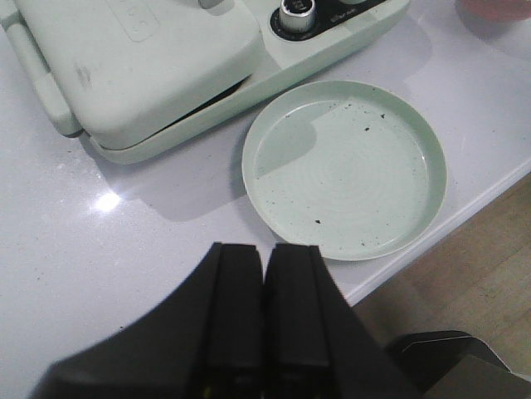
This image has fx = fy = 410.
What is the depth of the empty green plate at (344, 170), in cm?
36.8
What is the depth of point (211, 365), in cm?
7.1
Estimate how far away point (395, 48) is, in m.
0.456
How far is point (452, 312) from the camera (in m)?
1.048
